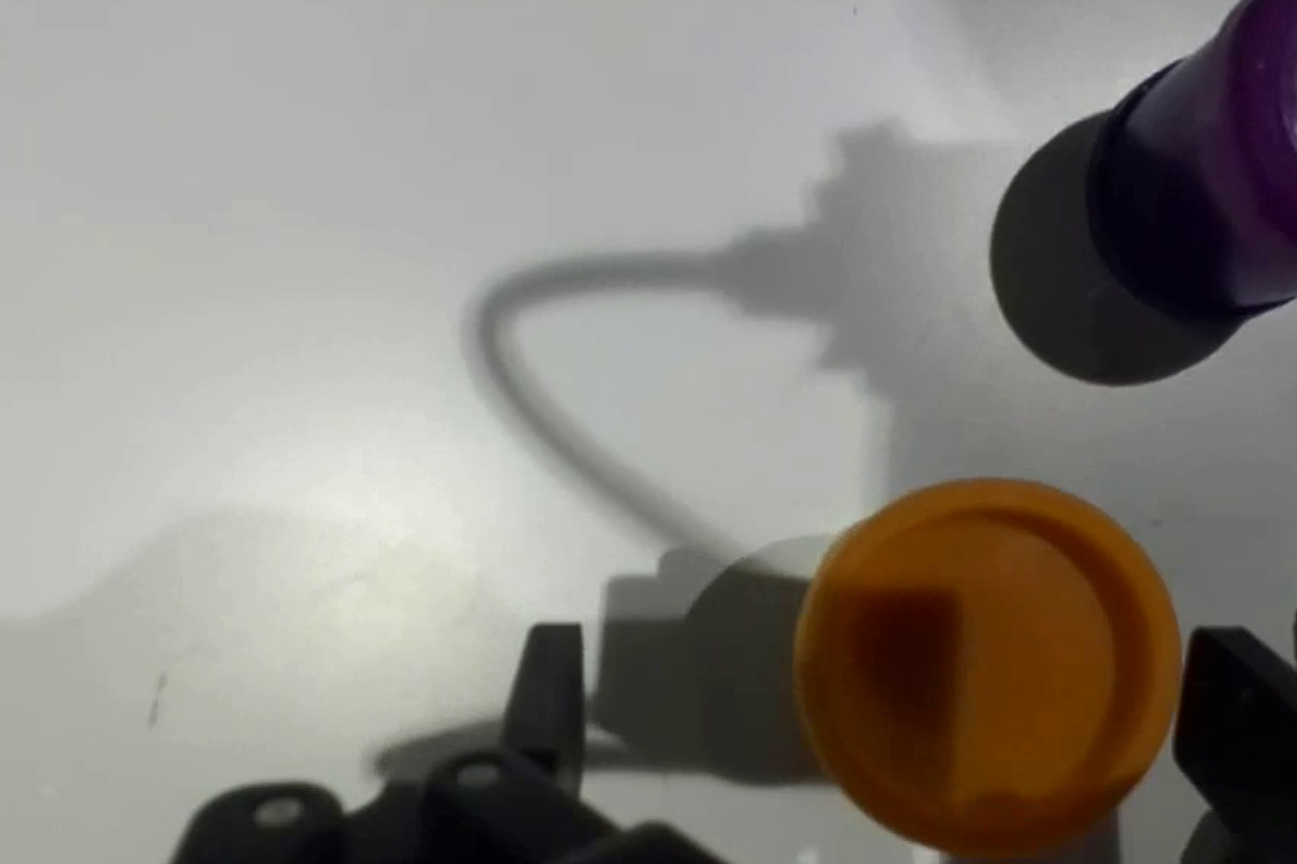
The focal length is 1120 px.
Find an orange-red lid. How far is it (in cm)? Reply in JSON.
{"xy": [985, 646], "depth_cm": 15.8}
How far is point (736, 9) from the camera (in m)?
0.201
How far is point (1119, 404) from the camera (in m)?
0.205
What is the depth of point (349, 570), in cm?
21.0
